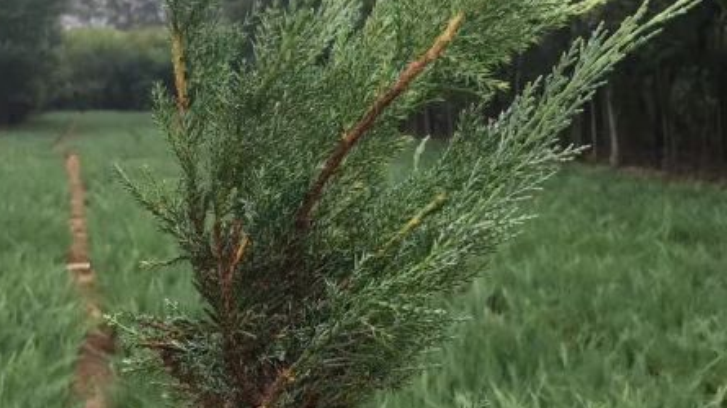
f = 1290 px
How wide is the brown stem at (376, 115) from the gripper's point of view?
0.5 cm
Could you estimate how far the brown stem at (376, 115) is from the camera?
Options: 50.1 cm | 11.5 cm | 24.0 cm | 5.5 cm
50.1 cm
